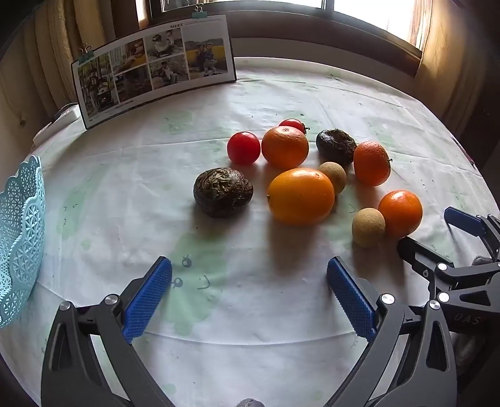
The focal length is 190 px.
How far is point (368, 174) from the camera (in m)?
0.14
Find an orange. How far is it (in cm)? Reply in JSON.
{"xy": [301, 195], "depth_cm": 11.1}
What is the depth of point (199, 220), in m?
0.13
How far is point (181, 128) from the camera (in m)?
0.20
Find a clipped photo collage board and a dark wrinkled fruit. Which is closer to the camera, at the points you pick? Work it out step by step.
Clipped photo collage board: at (155, 62), depth ≈ 22.6 cm
Dark wrinkled fruit: at (221, 191), depth ≈ 12.1 cm
Depths: 12.1 < 22.6
Answer: dark wrinkled fruit
